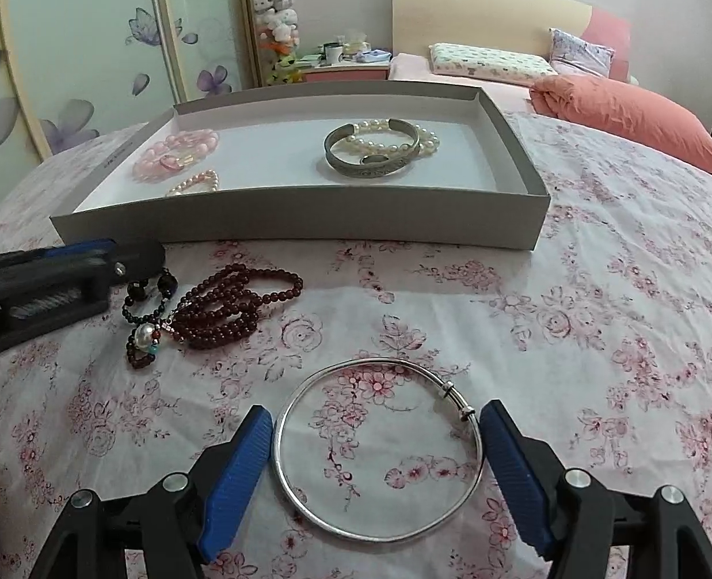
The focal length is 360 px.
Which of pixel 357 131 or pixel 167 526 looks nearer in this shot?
pixel 167 526

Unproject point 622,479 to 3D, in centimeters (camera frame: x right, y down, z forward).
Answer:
(9.8, 6.8, 9.0)

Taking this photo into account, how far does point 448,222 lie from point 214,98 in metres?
0.300

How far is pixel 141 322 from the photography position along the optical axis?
6.01 inches

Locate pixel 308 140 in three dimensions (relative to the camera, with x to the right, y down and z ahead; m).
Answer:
(-0.040, -0.123, 0.274)

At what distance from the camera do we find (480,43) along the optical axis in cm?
159.2

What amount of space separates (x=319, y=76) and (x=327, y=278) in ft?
6.261

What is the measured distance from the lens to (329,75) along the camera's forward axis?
1.663 m

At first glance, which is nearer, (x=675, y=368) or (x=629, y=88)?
(x=675, y=368)

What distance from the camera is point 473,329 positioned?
0.466 feet

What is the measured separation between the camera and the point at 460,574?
0.079 metres

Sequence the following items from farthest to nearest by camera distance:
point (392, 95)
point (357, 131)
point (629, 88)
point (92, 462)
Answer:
1. point (629, 88)
2. point (392, 95)
3. point (357, 131)
4. point (92, 462)

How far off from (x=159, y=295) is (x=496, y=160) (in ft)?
0.762

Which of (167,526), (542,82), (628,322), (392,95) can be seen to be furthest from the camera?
(542,82)

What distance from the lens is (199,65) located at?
1368mm

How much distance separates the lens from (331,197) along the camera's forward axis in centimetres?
16.2

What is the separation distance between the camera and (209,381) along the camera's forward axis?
133mm

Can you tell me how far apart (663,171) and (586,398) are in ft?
1.075

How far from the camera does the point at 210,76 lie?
1485 mm

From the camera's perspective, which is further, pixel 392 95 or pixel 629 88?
pixel 629 88

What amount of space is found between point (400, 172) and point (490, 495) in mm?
197

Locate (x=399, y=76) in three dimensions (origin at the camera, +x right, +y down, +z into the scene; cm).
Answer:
(18.4, -99.5, 143.7)

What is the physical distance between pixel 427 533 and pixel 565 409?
7.0 cm
